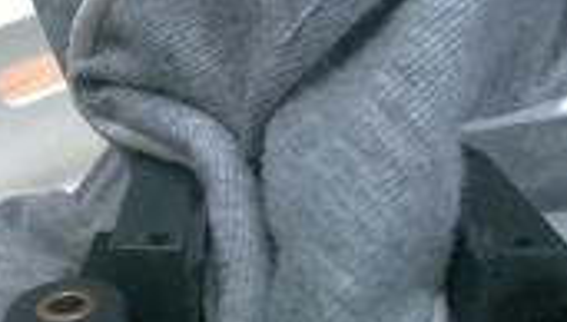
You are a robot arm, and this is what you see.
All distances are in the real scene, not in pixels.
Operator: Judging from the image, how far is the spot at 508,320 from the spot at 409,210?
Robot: Just about 16 mm.
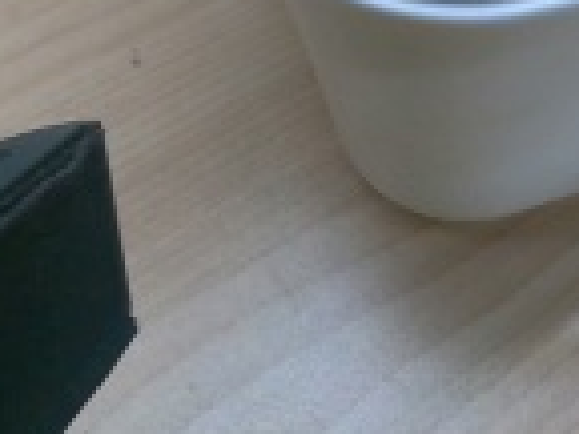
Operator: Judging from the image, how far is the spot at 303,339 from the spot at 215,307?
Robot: Just about 23 mm.
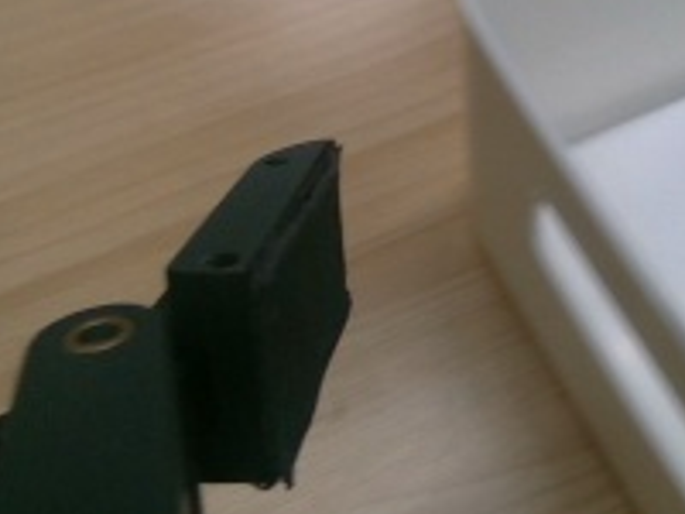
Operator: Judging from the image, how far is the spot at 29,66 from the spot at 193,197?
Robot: Just about 85 mm.
